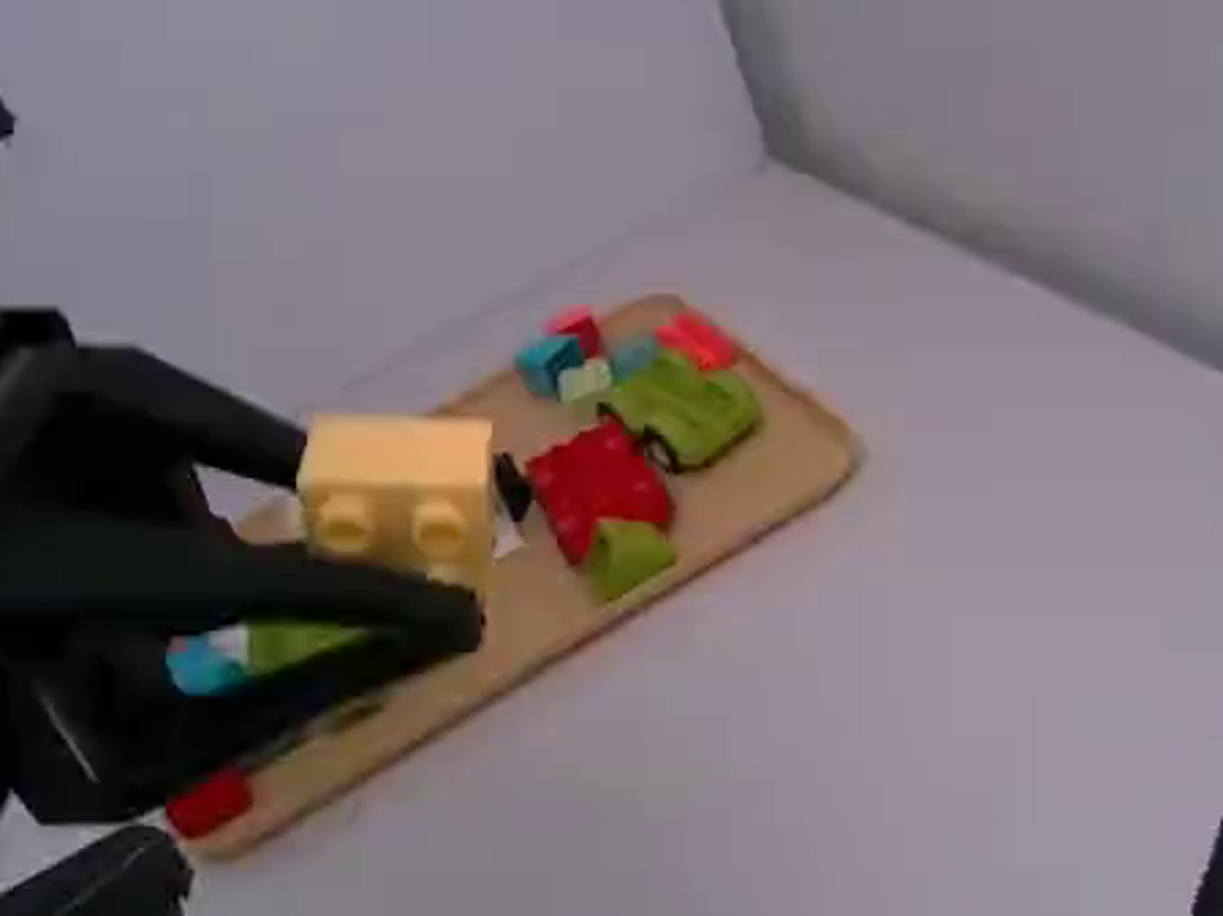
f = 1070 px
<question>Tap the small red block near (232, 797) on its right side, camera view. Does the small red block near (232, 797) end up closer or farther, relative to the red vehicle?</question>
<answer>farther</answer>
<question>From the camera's angle, does the red vehicle head right if it's pushed away from the small red block near (232, 797)?</question>
<answer>yes</answer>
<question>Considering only the small yellow plastic block near (395, 485) and the red vehicle, is the small yellow plastic block near (395, 485) in the foreground or the background?</question>
<answer>the foreground</answer>
<question>Where would you grab the small yellow plastic block near (395, 485), its left or right side, to pull it in toward the middle of the image?</question>
<answer>right</answer>
<question>If a horizontal line sweeps down the photo from its top edge, which would it touch first, the small yellow plastic block near (395, 485) or the small red block near (232, 797)?</question>
<answer>the small yellow plastic block</answer>
<question>If the photo is rotated 90 degrees clockwise, which ends up farther left: the red vehicle or the small red block near (232, 797)?</question>
<answer>the small red block</answer>
